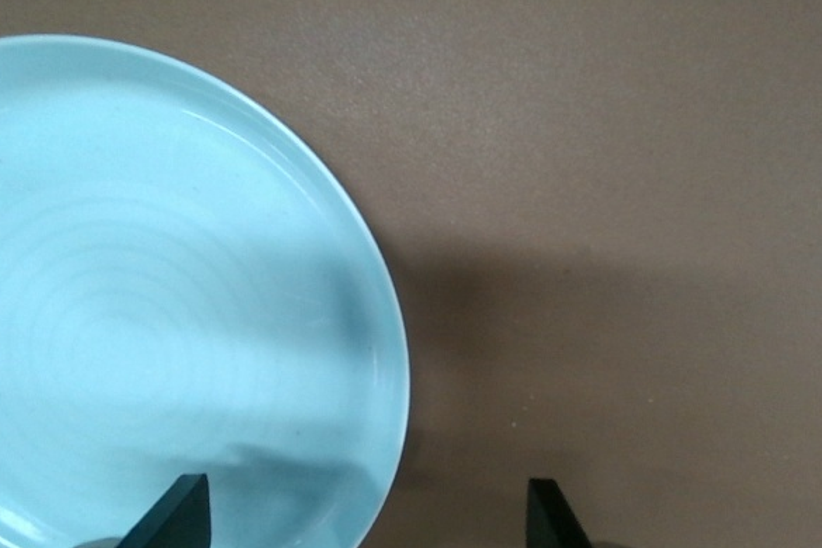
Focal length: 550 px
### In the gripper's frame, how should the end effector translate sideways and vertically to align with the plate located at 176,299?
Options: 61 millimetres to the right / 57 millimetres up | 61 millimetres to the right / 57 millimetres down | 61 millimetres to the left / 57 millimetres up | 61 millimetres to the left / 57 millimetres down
61 millimetres to the left / 57 millimetres up

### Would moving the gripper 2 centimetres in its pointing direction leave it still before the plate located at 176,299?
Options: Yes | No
No

